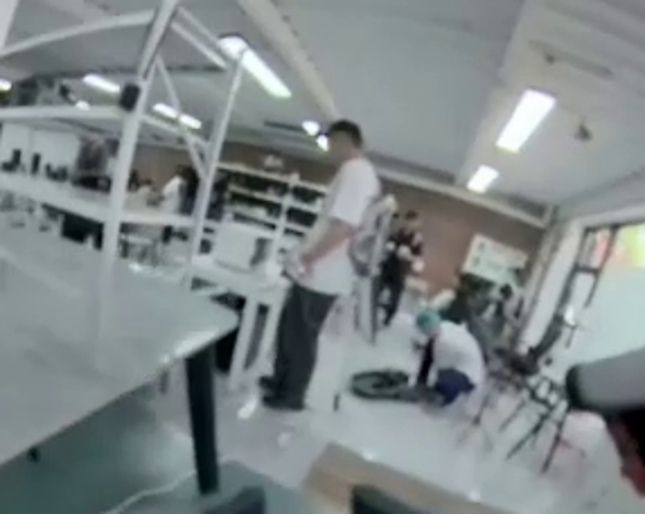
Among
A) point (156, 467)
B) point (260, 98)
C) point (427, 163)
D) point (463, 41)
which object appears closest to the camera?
point (156, 467)

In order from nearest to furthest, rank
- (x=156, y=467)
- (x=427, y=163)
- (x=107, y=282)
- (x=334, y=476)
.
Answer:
(x=107, y=282), (x=156, y=467), (x=334, y=476), (x=427, y=163)

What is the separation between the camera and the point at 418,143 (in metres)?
5.050

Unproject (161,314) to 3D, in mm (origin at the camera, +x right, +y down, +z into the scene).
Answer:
(-207, 69, 403)

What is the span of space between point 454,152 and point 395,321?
110.02 inches

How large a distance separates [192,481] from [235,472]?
16.6 cm

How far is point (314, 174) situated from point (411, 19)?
155.87 inches

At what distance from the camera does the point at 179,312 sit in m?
0.432

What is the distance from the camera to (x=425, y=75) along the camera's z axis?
3.129 meters

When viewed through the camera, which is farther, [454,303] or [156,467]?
[454,303]

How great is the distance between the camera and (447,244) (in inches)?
239.32

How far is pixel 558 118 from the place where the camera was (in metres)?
2.886

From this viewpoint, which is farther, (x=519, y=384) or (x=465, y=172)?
(x=465, y=172)

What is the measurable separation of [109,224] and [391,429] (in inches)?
83.23

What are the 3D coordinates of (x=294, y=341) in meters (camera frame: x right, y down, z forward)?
(-0.163, 0.489, 1.914)

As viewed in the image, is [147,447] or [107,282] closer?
[107,282]

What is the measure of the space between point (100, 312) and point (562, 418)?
285.2 cm

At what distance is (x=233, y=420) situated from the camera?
5.655ft

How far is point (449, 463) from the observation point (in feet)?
6.233

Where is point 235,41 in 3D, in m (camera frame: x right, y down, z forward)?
(-0.714, -1.887, 2.735)

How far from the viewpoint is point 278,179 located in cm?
612.1

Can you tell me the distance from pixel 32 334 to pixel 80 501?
80.4cm

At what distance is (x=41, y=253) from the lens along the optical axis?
1.634ft
